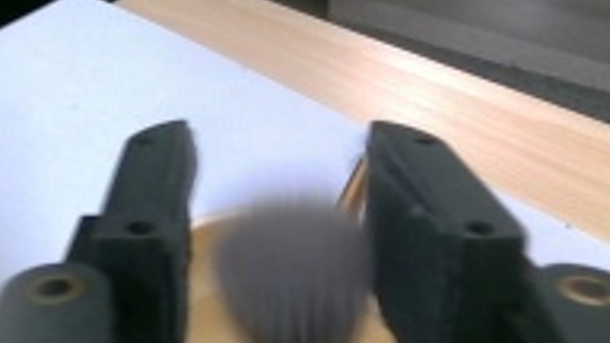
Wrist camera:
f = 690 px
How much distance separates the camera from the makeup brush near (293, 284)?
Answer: about 104mm
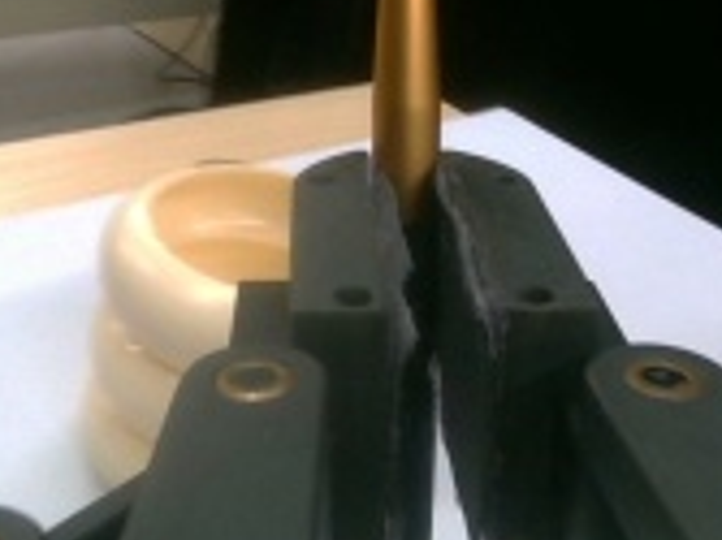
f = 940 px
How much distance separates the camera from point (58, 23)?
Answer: about 1716mm
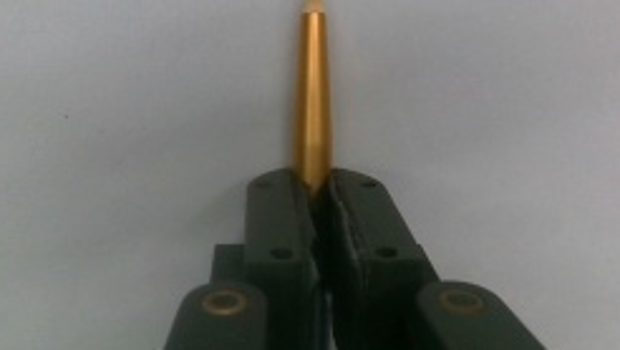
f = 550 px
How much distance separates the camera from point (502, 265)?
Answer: about 115mm
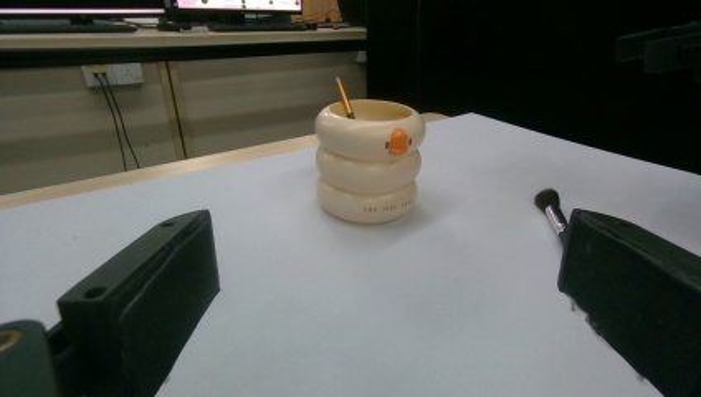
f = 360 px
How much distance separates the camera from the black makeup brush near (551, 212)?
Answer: about 356mm
